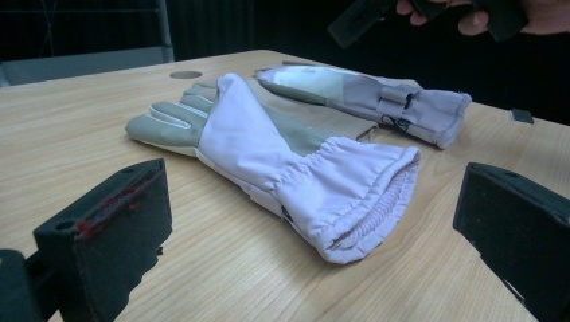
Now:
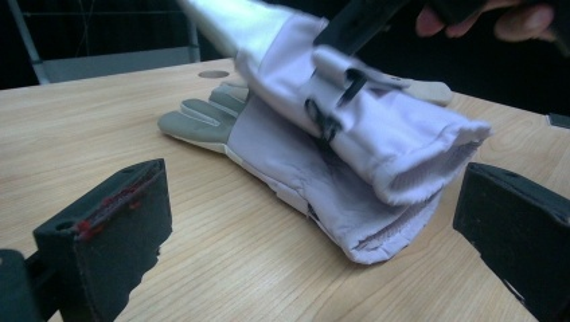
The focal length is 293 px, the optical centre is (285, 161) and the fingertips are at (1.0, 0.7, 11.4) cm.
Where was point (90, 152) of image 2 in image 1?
[51, 159]
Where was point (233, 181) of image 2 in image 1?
[205, 185]
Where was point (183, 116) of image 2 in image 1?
[152, 119]
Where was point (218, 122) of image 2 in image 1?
[189, 125]
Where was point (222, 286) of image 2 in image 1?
[194, 294]
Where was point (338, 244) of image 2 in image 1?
[312, 244]
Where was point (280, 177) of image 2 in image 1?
[252, 180]
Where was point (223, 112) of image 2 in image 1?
[195, 114]
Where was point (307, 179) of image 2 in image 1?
[279, 180]
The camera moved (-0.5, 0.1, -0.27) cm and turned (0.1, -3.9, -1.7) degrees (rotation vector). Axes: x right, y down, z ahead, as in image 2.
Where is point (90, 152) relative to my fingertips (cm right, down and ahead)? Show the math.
Match in image 1: (51, 159)
Lens distortion: small
Without the rotation = (51, 159) rotated by (-0.1, 3.9, 1.7) degrees = (82, 153)
Shift in x = 82 - 90 = -8 px, too small to triangulate
Depth ≈ 25.3 cm
Right of the camera ≈ -17.0 cm
Down from the camera ≈ -0.8 cm
Offset = (right, down, depth) - fingertips = (-17.0, -0.8, 25.3) - (1.0, 0.7, 11.4) = (-18.0, -1.5, 13.9) cm
Would closing now pinch that exact spot? no
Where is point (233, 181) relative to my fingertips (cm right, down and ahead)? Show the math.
Match in image 1: (205, 185)
Lens distortion: small
Without the rotation = (205, 185) rotated by (-0.1, 3.9, 1.7) degrees = (225, 183)
Shift in x = 225 - 233 = -8 px, too small to triangulate
Depth ≈ 22.5 cm
Right of the camera = (x - centre x) · depth / focal length = (233 - 285) · 22.5 / 293 = -4.0 cm
Down from the camera = (y - centre y) · depth / focal length = (181 - 161) · 22.5 / 293 = 1.5 cm
Offset = (right, down, depth) - fingertips = (-4.0, 1.5, 22.5) - (1.0, 0.7, 11.4) = (-5.0, 0.8, 11.1) cm
Would closing now pinch that exact spot? no
